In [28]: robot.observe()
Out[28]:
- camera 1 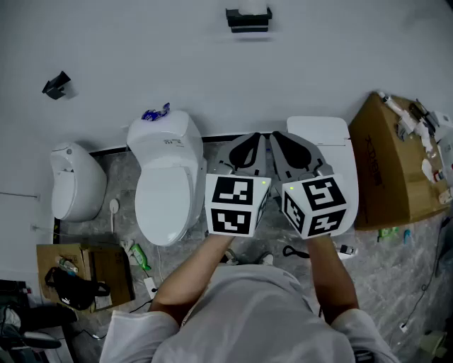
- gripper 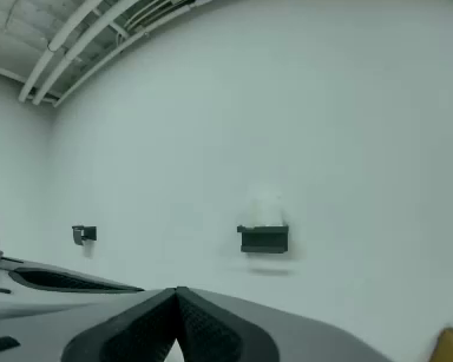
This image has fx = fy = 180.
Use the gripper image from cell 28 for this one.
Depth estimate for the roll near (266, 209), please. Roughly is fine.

633 millimeters

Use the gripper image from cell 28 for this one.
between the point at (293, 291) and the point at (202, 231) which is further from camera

the point at (202, 231)

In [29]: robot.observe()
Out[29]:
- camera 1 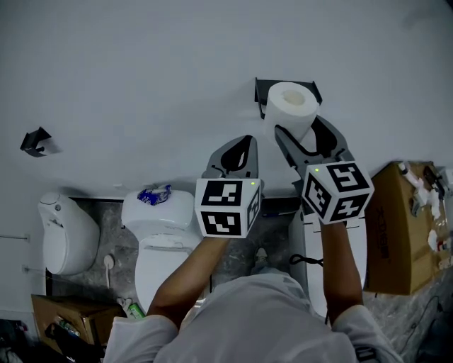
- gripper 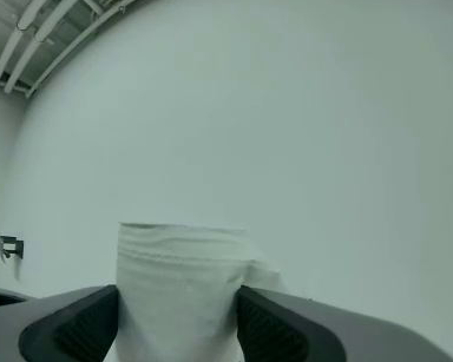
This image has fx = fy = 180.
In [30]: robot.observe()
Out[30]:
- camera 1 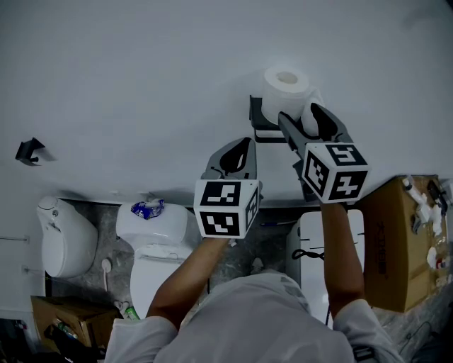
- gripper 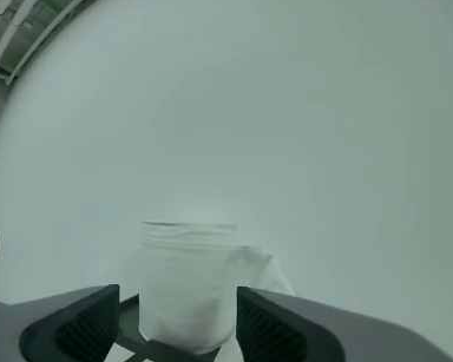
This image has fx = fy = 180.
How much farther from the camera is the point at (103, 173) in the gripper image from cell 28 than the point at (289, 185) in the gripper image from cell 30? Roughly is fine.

827 millimeters

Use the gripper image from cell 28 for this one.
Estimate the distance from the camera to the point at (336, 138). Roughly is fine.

656 millimeters

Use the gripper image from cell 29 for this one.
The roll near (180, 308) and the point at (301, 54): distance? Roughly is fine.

490 millimeters

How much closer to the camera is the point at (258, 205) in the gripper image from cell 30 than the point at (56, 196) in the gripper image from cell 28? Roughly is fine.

1051 millimeters

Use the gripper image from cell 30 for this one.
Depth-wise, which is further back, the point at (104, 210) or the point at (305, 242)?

the point at (104, 210)

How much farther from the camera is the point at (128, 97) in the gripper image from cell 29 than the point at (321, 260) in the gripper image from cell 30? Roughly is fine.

315 millimeters

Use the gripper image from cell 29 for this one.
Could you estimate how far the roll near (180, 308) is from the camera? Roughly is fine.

65 millimeters

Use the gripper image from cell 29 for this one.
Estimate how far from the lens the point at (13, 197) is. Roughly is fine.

661 millimeters

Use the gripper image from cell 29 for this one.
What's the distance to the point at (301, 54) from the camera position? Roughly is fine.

365 millimeters

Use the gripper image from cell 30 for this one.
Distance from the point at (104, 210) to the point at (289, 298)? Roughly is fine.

271 millimeters

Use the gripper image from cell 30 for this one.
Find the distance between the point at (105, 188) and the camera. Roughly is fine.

241 millimeters

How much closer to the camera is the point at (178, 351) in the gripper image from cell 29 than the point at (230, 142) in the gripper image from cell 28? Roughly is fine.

714 millimeters

